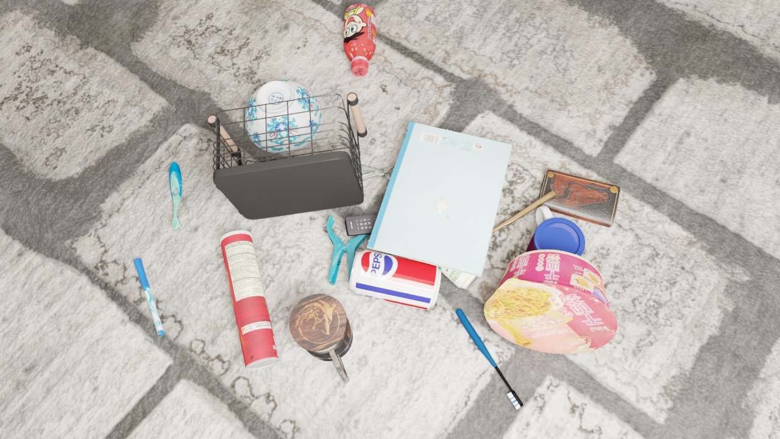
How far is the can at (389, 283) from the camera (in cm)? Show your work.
Edge pixels: (351, 269), (439, 289)
Real size parallel to the image plane: about 13.7 cm
Apparent size = sqrt((439 - 351)^2 + (289 - 269)^2) = 90 px
Focal length: about 560 px
Depth = focal length * real size / apparent size = 560 * 13.7 / 90 = 85.2 cm
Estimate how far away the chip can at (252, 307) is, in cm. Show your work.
Edge pixels: (235, 230), (262, 367)
Real size parallel to the image plane: about 21.8 cm
Apparent size = sqrt((262 - 235)^2 + (367 - 230)^2) = 140 px
Depth = focal length * real size / apparent size = 560 * 21.8 / 140 = 87.2 cm
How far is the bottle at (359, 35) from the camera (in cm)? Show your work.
Edge pixels: (359, 3), (359, 76)
Real size parallel to the image plane: about 13.8 cm
Apparent size = 76 - 3 = 73 px
Depth = focal length * real size / apparent size = 560 * 13.8 / 73 = 105.9 cm
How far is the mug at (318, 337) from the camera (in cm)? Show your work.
Edge pixels: (307, 296), (345, 383)
Real size parallel to the image plane: about 13.8 cm
Apparent size = sqrt((345 - 307)^2 + (383 - 296)^2) = 95 px
Depth = focal length * real size / apparent size = 560 * 13.8 / 95 = 81.3 cm
